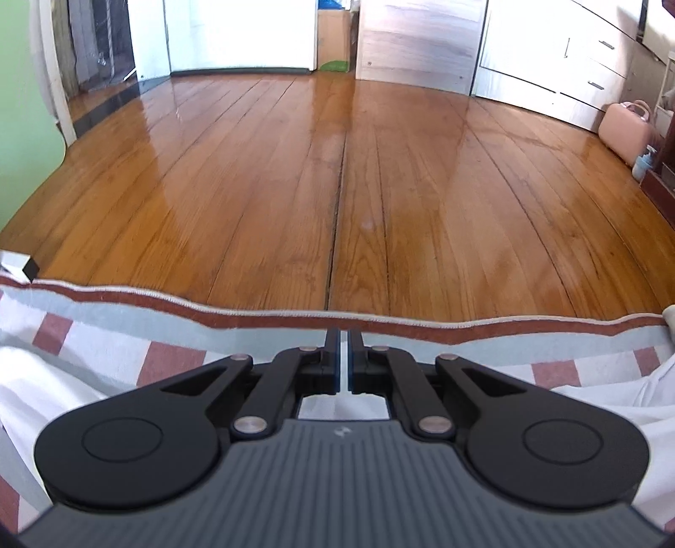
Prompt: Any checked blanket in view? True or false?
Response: True

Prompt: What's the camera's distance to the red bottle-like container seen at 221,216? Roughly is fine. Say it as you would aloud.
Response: Not visible

